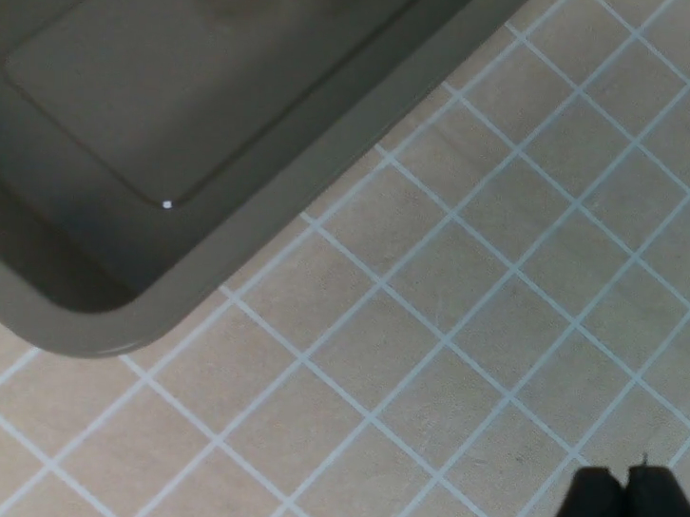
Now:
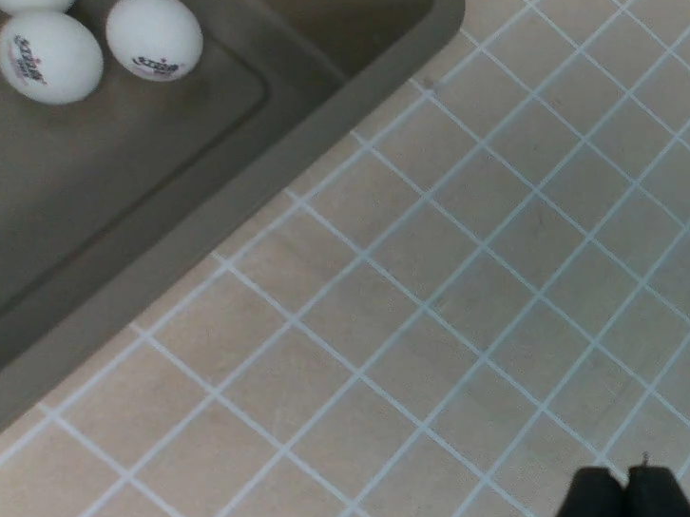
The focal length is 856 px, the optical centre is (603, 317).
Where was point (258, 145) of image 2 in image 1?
[416, 37]
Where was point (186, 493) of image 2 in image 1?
[356, 377]
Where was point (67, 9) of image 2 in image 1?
out of view
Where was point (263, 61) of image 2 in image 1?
out of view
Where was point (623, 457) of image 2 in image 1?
out of view
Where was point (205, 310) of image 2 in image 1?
[370, 202]
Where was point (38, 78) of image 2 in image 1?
out of view
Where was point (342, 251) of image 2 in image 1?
[497, 146]
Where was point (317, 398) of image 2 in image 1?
[475, 291]
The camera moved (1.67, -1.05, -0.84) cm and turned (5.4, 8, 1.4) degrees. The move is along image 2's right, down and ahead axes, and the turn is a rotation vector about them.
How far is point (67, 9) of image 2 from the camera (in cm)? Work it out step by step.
In image 1: out of view, so can't triangulate
Depth by eye ~ 41.6 cm
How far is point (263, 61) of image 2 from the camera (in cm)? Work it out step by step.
In image 1: out of view, so can't triangulate
Depth by eye ~ 44.3 cm
